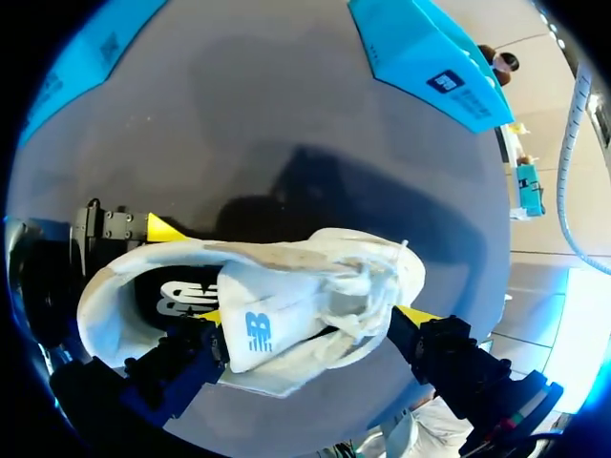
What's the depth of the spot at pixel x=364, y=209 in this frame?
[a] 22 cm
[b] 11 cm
a

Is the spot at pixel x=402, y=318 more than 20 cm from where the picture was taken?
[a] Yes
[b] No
b

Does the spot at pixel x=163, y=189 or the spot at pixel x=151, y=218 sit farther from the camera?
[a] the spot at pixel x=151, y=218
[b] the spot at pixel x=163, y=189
b

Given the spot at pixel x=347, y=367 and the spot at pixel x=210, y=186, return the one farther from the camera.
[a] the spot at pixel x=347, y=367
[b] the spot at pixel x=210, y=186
a

